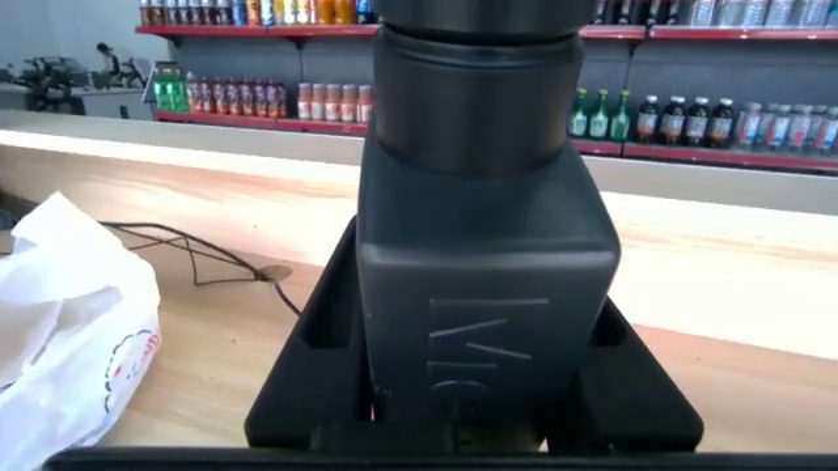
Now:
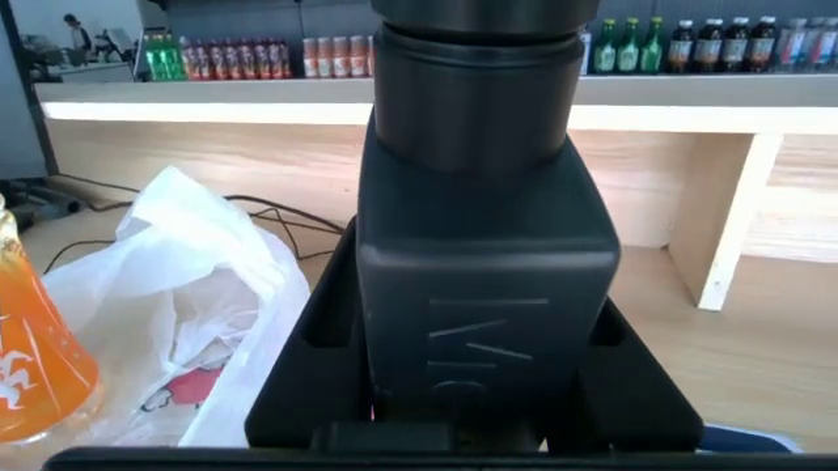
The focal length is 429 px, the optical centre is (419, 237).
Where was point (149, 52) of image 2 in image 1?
[157, 84]
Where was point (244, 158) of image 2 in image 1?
[169, 193]
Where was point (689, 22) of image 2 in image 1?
[654, 98]
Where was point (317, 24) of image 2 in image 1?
[316, 70]
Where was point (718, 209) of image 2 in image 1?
hidden
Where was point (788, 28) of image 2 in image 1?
[745, 110]
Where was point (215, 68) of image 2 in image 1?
[215, 103]
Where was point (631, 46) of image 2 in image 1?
[601, 115]
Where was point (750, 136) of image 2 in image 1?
hidden
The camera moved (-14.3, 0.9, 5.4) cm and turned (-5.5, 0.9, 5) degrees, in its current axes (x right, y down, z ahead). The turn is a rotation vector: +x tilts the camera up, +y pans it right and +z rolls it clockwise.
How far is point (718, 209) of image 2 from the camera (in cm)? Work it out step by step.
Match in image 1: hidden, so can't triangulate
Depth by eye ≈ 34.3 cm
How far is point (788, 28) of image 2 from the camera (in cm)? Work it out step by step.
Match in image 1: (745, 110)
Lens distortion: small
With the camera's turn undone = (745, 110) rotated by (5.5, -0.9, -5) degrees = (732, 37)
Shift in x = 732 − 788 = -56 px
Pixels from centre = 732 − 419 = 313 px
Depth = (focal length × move right − pixels from centre × move ahead) / shift = (429 × (-14.3) − 313 × 5.4) / (-56) = (-6134.7 − 1690.2) / (-56) = -7824.9 / (-56) = 139.7 cm
